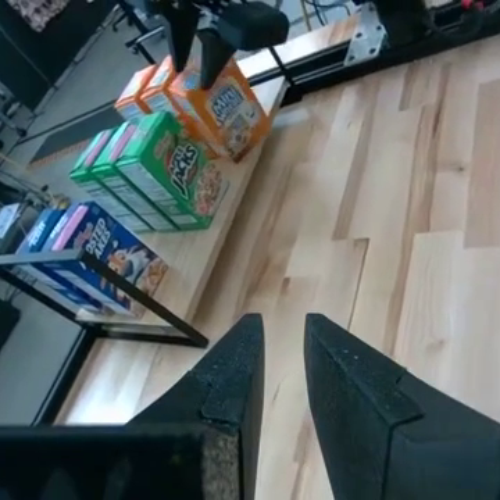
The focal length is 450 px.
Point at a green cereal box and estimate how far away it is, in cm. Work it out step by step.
Pixel: (165, 167)
Edge pixels: (136, 133), (215, 212)
Size in the image = √((215 − 136)² + (212 − 133)²) = 112 px
True size ≈ 12.6 cm
Depth = focal length × true size / size in the image = 450 × 12.6 / 112 = 50.6 cm
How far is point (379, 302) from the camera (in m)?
0.399
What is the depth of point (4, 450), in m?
0.035
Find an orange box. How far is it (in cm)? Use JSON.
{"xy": [225, 110], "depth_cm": 54.9}
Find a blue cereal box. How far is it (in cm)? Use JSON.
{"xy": [97, 235], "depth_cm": 45.9}
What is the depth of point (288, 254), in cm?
49.8
